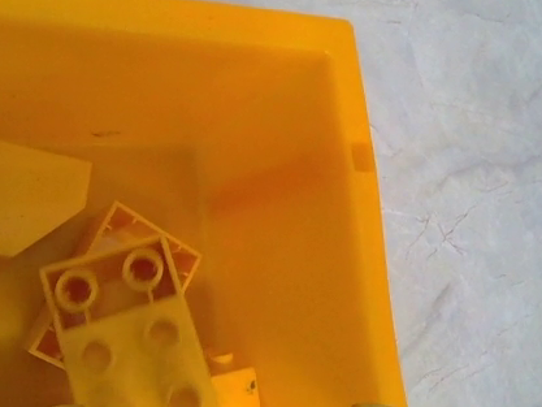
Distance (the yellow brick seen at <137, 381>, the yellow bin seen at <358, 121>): 8.3 cm
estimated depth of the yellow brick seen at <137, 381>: 11.8 cm
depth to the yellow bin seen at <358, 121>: 12.8 cm
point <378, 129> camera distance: 24.1 cm
